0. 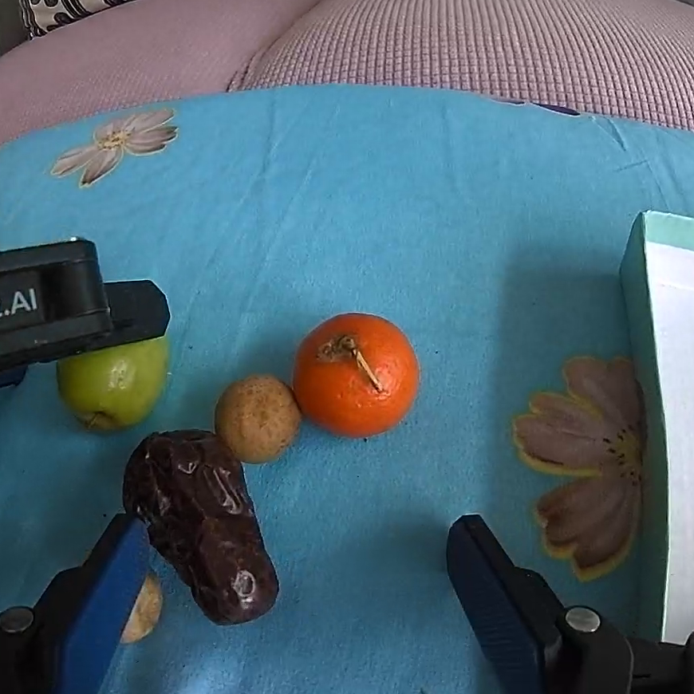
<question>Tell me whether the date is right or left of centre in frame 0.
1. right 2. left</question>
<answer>2</answer>
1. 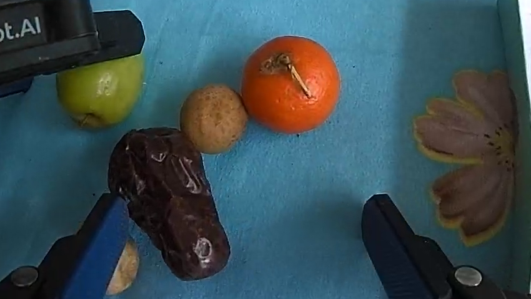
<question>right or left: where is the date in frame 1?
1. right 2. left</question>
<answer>2</answer>
